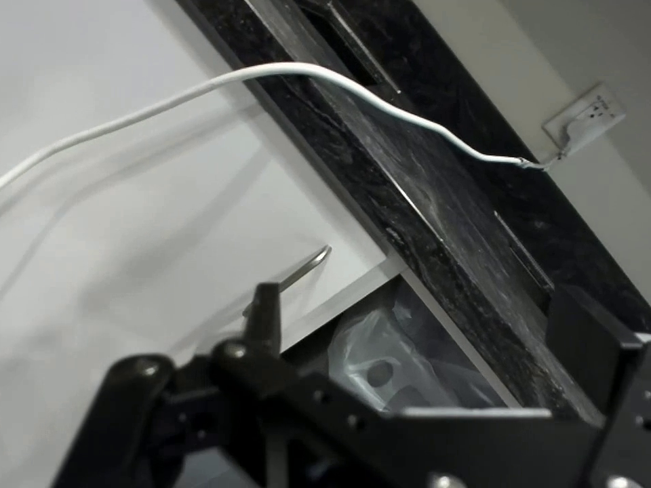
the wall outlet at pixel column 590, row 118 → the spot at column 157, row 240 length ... 0.812 m
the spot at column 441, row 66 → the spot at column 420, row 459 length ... 0.984 m
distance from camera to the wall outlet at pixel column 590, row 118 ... 0.922 m
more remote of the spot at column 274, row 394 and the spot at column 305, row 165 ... the spot at column 305, row 165
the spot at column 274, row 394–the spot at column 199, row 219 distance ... 0.411 m
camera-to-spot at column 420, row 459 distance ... 0.074 m
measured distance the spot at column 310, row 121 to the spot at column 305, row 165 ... 0.039 m
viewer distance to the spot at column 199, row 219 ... 0.484 m
